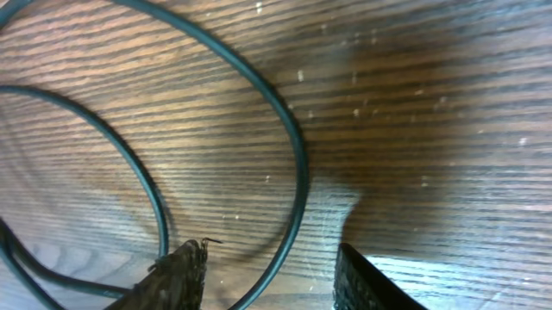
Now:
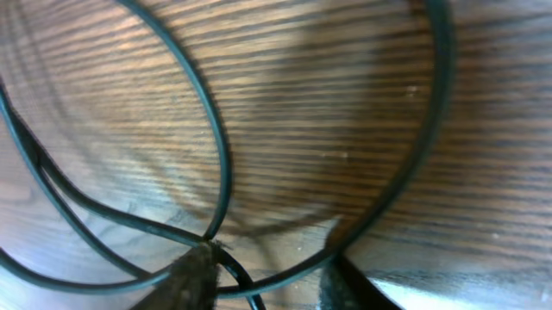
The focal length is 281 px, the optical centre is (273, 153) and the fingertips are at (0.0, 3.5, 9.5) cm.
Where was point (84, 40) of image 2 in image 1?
[44, 129]
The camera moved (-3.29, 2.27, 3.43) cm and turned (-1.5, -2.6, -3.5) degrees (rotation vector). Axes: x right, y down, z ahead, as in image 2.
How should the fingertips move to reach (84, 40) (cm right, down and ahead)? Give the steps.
Match in image 1: (44, 129)
Lens distortion: small
Without the rotation = (44, 129) rotated by (1.5, 2.6, 3.5) degrees = (66, 109)
Disparity in y = 109 - 40 = 69 px
Pixels from centre = 109 - 153 = -44 px
Depth = (focal length × move down - pixels from centre × move ahead) / disparity = (281 × 2.27 - (-44) × 3.43) / 69 = (637.87 - (-150.92)) / 69 = 788.79 / 69 = 11.4 cm
Right of the camera = (x - centre x) × depth / focal length = (84 - 273) × 11.4 / 281 = -7.7 cm
Down from the camera = (y - centre y) × depth / focal length = (40 - 153) × 11.4 / 281 = -4.6 cm
From the fingertips = (right, down, depth) - fingertips = (-7.7, -4.6, 11.4) - (0.0, 3.5, 9.5) = (-7.7, -8.1, 1.9) cm
Would closing now pinch that exact spot? no
